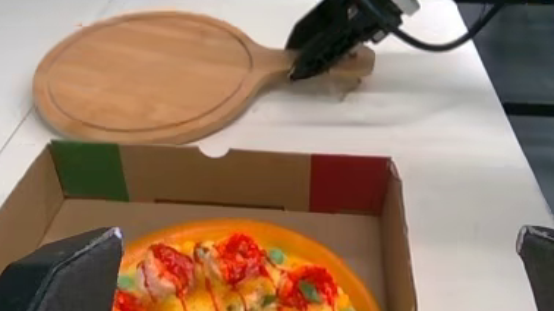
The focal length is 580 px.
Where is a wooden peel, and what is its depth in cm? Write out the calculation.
Position in the image: (144, 77)
Edge pixels: (34, 77), (285, 77)
Size in the image = 285 − 34 = 251 px
True size ≈ 22.9 cm
Depth = focal length × true size ÷ size in the image = 580 × 22.9 ÷ 251 = 52.9 cm
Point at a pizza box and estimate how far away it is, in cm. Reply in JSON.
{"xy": [343, 201], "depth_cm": 38.6}
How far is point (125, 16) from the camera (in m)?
0.610
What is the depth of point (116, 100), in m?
0.492
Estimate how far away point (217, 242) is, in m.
0.337
